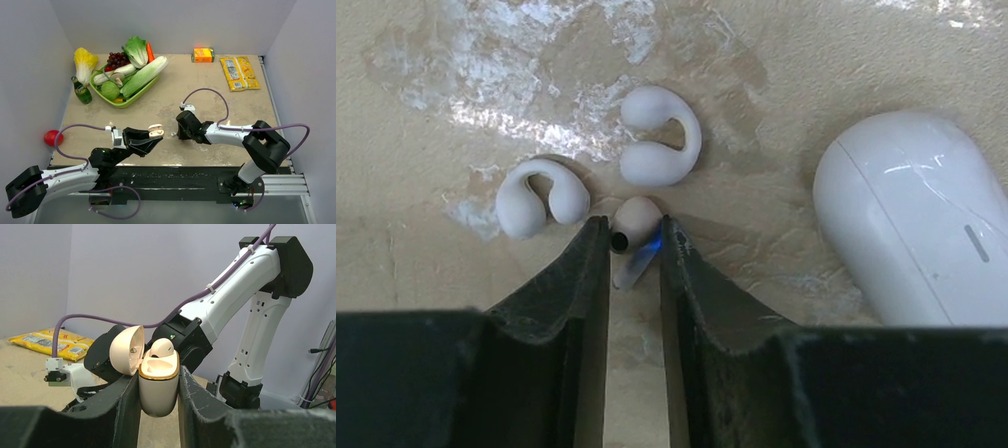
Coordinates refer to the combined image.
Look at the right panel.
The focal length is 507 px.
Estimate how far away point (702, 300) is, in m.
0.08
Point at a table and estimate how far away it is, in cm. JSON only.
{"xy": [374, 6], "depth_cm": 15.7}
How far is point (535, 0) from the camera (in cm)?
14.5
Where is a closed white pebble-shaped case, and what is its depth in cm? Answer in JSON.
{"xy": [926, 218], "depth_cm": 11.2}
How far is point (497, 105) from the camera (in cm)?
15.6
